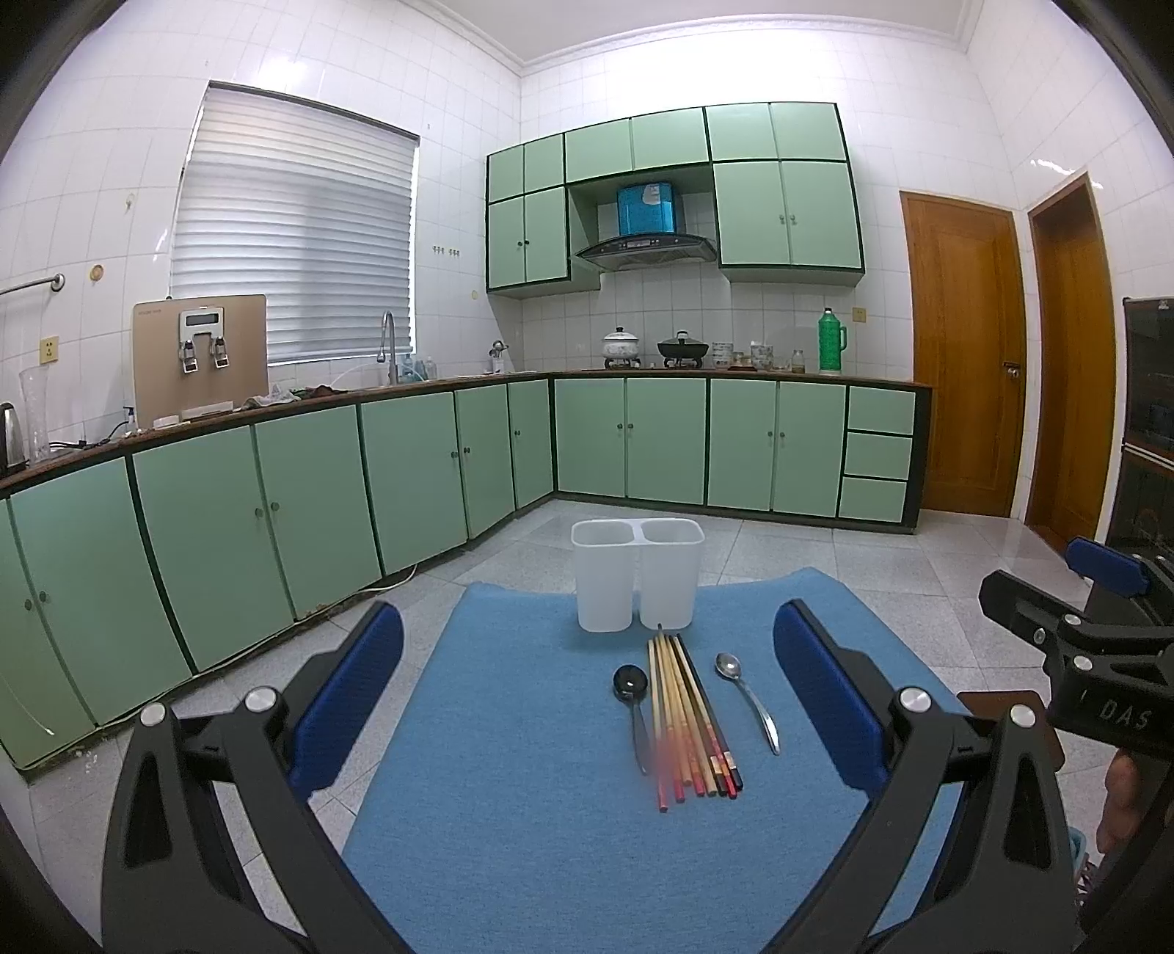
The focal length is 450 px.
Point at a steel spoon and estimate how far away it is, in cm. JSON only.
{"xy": [727, 664], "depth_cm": 44.4}
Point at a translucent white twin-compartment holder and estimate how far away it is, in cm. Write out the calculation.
Location: (666, 544)
Opposite edges: (575, 576), (698, 573)
Apparent span = sqrt((698 - 575)^2 + (576 - 573)^2) = 123 px
True span: about 14.1 cm
Depth = focal length * true span / apparent span = 450 * 14.1 / 123 = 51.6 cm
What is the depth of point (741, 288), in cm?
254.5
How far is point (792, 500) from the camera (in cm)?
220.4
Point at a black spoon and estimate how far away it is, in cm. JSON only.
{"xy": [629, 680], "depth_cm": 42.6}
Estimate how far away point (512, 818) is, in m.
0.267
